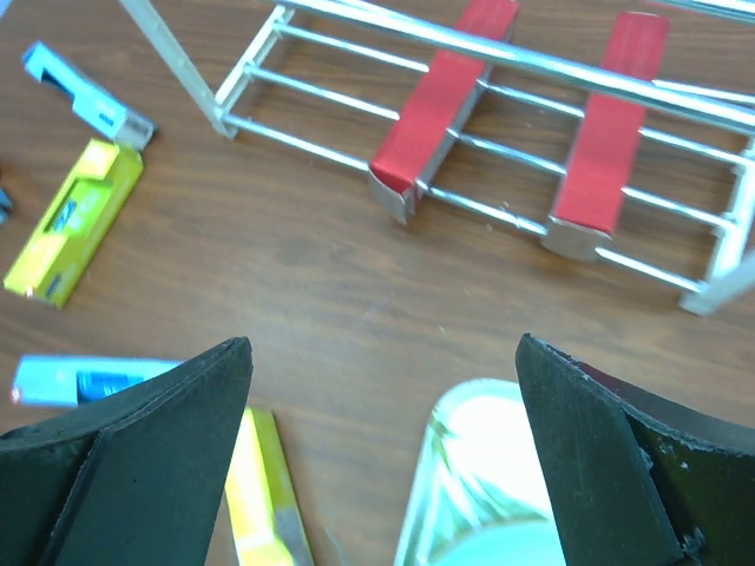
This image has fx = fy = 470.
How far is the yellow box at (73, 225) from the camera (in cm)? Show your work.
Real span ~ 16.1 cm
Endpoints: (30, 298), (121, 146)
Apparent span = sqrt((121 - 30)**2 + (298 - 146)**2) = 177 px
Distance = focal length * real span / apparent span = 470 * 16.1 / 177 = 42.8 cm
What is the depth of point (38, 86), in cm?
53.0
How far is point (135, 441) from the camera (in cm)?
8.2
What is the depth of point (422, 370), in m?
0.37
